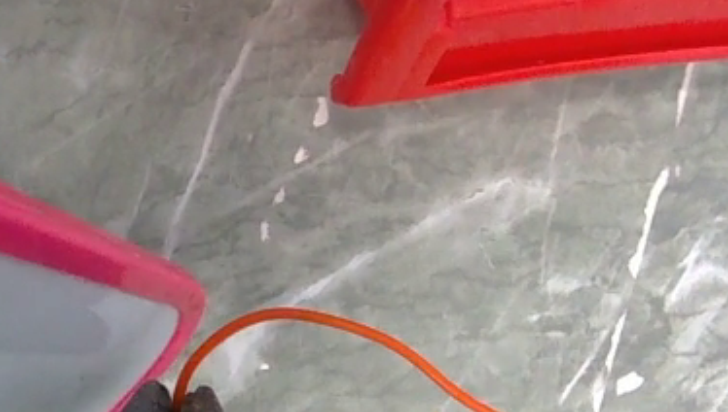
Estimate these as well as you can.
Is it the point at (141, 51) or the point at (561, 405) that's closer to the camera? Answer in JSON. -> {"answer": "point at (141, 51)"}
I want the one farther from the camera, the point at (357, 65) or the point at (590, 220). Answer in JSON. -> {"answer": "point at (590, 220)"}
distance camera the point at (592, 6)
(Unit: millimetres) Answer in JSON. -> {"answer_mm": 173}
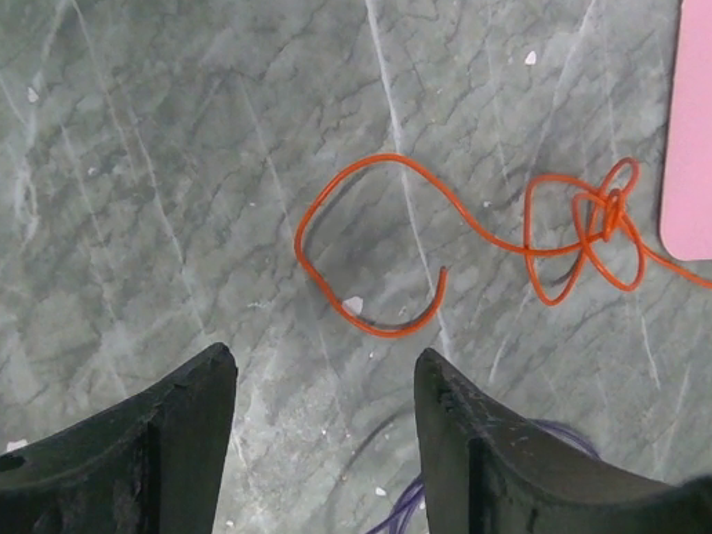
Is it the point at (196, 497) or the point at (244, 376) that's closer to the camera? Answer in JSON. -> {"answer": "point at (196, 497)"}
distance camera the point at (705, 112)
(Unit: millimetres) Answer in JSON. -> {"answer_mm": 209}
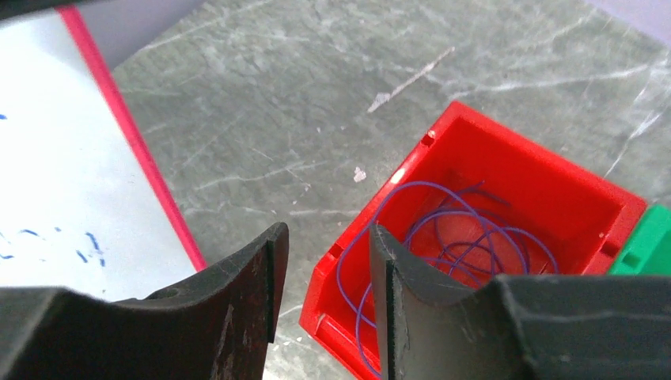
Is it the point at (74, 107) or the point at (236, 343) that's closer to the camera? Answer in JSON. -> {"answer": "point at (236, 343)"}
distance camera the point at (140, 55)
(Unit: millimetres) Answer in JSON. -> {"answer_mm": 423}
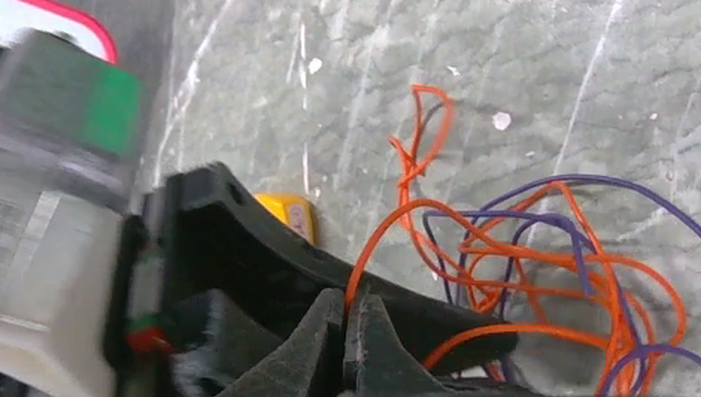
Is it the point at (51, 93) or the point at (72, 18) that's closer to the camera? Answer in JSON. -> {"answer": "point at (51, 93)"}
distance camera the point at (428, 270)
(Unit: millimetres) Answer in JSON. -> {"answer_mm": 263}
